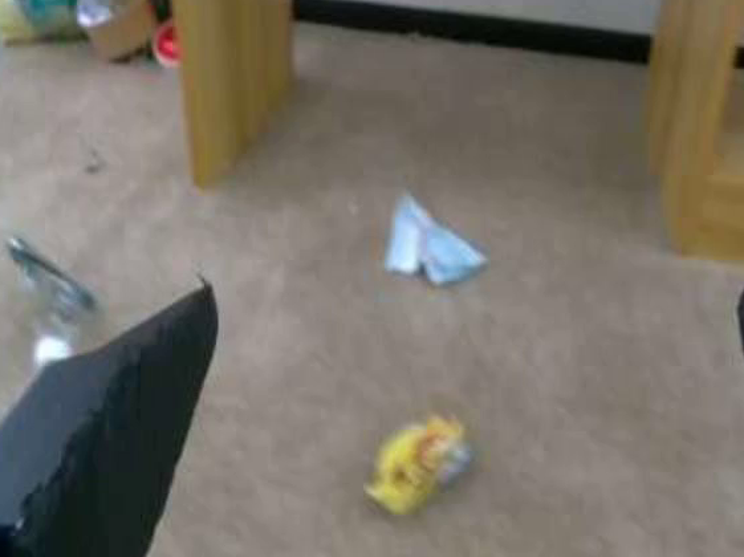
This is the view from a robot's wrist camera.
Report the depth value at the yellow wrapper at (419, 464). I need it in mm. Around 569 mm.
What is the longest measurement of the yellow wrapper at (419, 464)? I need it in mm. Around 106 mm.
